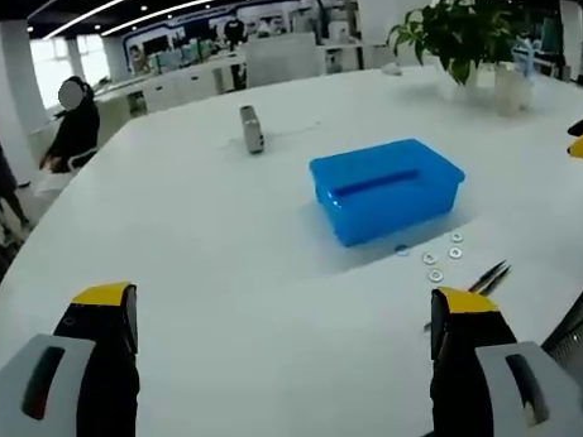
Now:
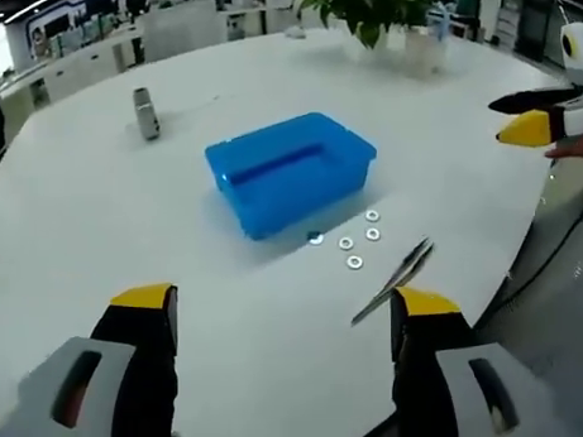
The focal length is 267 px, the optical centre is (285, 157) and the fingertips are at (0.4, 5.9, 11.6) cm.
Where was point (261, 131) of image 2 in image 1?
[363, 151]
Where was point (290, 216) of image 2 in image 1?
[382, 229]
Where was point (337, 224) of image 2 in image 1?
[423, 241]
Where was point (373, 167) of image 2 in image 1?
[461, 190]
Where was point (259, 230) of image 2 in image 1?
[353, 239]
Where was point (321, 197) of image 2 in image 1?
[412, 214]
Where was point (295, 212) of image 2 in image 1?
[387, 226]
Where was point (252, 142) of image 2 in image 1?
[354, 160]
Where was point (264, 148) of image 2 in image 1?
[364, 168]
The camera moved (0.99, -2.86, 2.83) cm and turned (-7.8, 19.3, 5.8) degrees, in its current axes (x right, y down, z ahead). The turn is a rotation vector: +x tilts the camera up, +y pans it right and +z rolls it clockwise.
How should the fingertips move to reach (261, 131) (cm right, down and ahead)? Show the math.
Match in image 1: (363, 151)
Lens distortion: small
Without the rotation = (363, 151) rotated by (7.8, -19.3, -5.8) degrees = (269, 112)
Disparity in y = 112 − 131 = -19 px
Pixels from centre = 112 − 157 = -45 px
Depth = (focal length × move down − pixels from centre × move ahead) ÷ disparity = (267 × (-2.86) − (-45) × 2.83) ÷ (-19) = (-763.62 − (-127.35)) ÷ (-19) = -636.27 ÷ (-19) = 33.5 cm
Right of the camera = (x − centre x) × depth ÷ focal length = (261 − 285) × 33.5 ÷ 267 = -3.0 cm
Down from the camera = (y − centre y) × depth ÷ focal length = (131 − 157) × 33.5 ÷ 267 = -3.3 cm
From the fingertips = (right, down, depth) − fingertips = (-3.0, -3.3, 33.5) − (0.4, 5.9, 11.6) = (-3.4, -9.2, 21.9) cm
Between the fingers? no
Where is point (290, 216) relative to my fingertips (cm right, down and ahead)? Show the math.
Match in image 1: (382, 229)
Lens distortion: too large to triangulate
Estimated depth ≈ 27.2 cm
Right of the camera = (x − centre x) × depth ÷ focal length = (290 − 285) × 27.2 ÷ 267 = 0.5 cm
Down from the camera = (y − centre y) × depth ÷ focal length = (216 − 157) × 27.2 ÷ 267 = 6.0 cm
From the fingertips = (right, down, depth) − fingertips = (0.5, 6.0, 27.2) − (0.4, 5.9, 11.6) = (0.1, 0.1, 15.6) cm
Between the fingers? no
